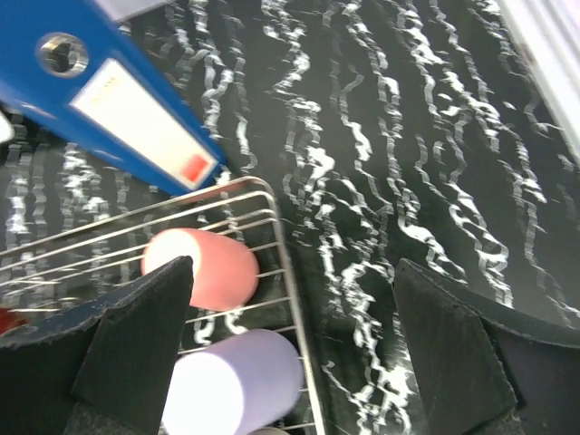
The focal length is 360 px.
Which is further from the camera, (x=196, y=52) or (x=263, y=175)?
(x=196, y=52)

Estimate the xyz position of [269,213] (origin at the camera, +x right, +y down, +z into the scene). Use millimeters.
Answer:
(-29, -10, 425)

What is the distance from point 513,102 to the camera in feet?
1.30

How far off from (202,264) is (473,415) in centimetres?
23.7

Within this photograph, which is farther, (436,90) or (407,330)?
(436,90)

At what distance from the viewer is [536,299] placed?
0.34 metres

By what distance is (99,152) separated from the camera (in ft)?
1.18

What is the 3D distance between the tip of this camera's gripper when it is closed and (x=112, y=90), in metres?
0.23

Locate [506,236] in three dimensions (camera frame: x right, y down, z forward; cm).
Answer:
(21.7, 1.5, 36.0)

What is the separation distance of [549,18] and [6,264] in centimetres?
78.1

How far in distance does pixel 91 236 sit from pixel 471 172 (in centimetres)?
47.8

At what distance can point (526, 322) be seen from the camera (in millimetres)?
81

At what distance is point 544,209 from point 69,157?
24.24 inches

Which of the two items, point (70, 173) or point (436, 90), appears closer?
point (436, 90)

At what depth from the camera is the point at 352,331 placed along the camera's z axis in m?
0.37

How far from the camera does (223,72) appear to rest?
500 millimetres

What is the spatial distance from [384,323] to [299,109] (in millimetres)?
278

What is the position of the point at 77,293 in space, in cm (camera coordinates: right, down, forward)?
(-27.8, 9.2, 45.3)

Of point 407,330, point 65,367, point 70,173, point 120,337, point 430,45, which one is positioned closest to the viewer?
point 65,367

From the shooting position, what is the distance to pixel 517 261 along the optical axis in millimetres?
351

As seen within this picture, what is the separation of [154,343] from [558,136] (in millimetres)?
440

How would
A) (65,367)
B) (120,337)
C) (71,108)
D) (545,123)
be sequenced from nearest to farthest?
1. (65,367)
2. (120,337)
3. (71,108)
4. (545,123)

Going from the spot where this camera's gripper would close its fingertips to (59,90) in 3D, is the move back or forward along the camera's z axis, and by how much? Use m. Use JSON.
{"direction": "forward", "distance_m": 0.102}

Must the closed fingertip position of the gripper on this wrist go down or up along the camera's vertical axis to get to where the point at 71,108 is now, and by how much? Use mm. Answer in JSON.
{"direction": "up", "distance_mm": 105}

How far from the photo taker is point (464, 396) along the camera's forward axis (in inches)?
3.41

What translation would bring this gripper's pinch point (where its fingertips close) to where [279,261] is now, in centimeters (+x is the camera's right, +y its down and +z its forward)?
(-1.4, 2.6, 25.7)

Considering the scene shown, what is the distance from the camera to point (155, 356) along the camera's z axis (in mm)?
112
